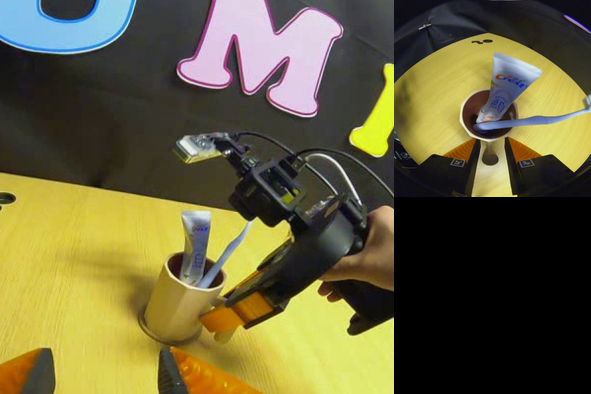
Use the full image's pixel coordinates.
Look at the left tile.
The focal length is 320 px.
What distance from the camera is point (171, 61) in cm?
58.0

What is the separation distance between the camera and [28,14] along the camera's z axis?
0.419 m

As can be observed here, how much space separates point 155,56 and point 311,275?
20.81 inches

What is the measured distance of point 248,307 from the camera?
275mm

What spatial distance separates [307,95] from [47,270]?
2.278 ft

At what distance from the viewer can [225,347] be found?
38.1cm

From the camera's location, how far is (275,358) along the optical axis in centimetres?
38.7

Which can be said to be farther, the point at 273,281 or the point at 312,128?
the point at 312,128

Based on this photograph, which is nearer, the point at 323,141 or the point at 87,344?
the point at 87,344

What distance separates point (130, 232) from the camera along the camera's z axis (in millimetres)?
585

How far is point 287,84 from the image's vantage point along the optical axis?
672 millimetres

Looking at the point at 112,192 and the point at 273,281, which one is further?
the point at 112,192

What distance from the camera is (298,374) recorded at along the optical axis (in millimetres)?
364

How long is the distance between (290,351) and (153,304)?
0.232 metres

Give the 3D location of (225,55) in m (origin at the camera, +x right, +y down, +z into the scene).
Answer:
(0.075, -0.329, 0.599)

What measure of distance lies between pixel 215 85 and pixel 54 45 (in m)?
0.333

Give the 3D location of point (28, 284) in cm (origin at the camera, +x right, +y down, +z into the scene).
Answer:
(-22.1, 13.3, 36.3)

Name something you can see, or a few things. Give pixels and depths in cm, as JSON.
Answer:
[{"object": "cup", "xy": [172, 299], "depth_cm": 33.7}]
